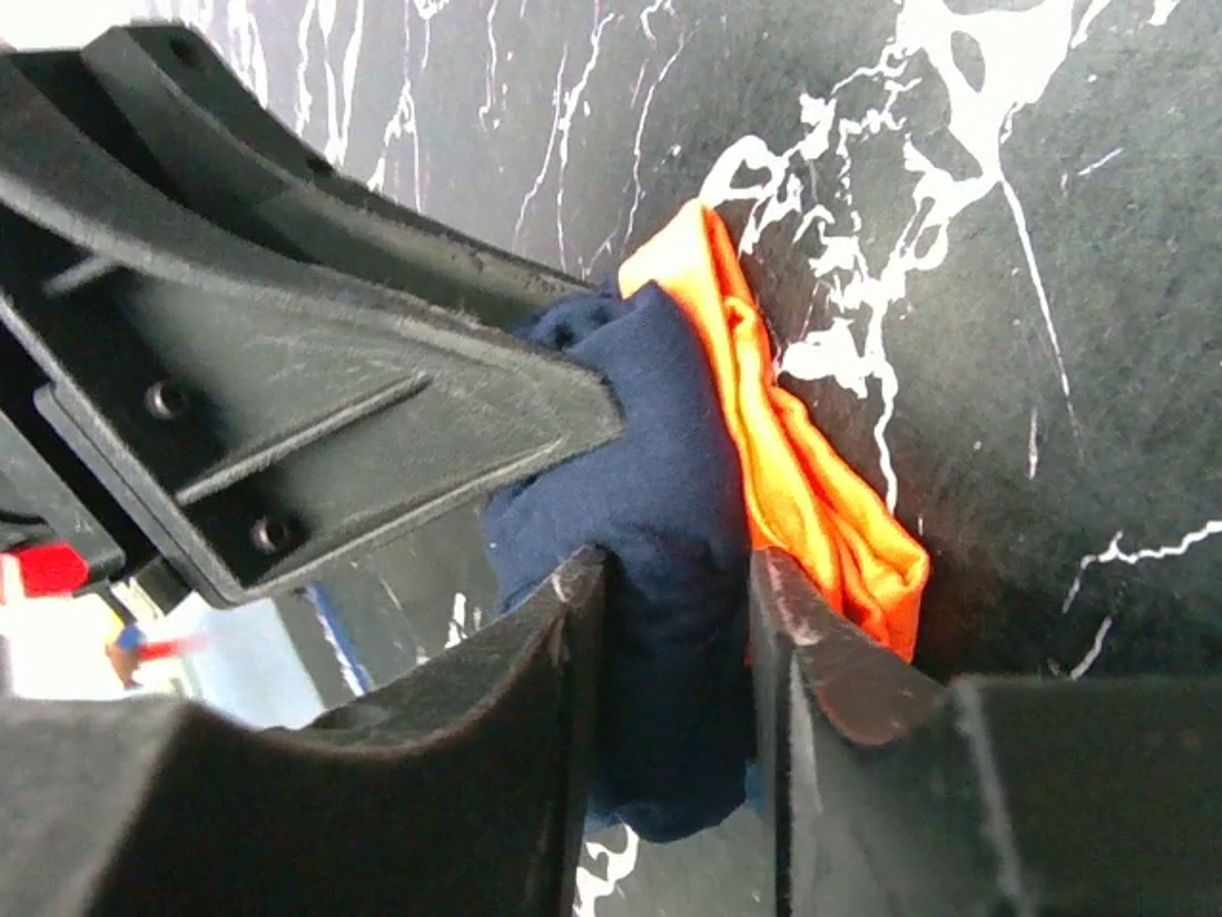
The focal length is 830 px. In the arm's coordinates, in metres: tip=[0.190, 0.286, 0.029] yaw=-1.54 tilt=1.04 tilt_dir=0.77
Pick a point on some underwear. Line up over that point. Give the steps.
Underwear: pixel (657, 516)
Going straight down, the gripper lands at: (679, 564)
Gap right in the image ≈ 0.002 m
Gap up in the image ≈ 0.010 m
Image right, in the arm's axes = (cos(yaw), sin(yaw)) = (cos(-1.54), sin(-1.54)) = (0.031, -1.000)
Image up, in the arm's axes = (-sin(yaw), cos(yaw)) = (1.000, 0.031)
Move = gap right * image right + gap up * image up = 0.002 * (0.031, -1.000) + 0.010 * (1.000, 0.031) = (0.010, -0.002) m
Goal = tip + move = (0.190, 0.286) + (0.010, -0.002) = (0.200, 0.284) m
Distance to move = sqrt(0.010^2 + (-0.002)^2) = 0.010 m
Lined up before the move (within 0.02 m)? 0.010 < 0.02, so yes
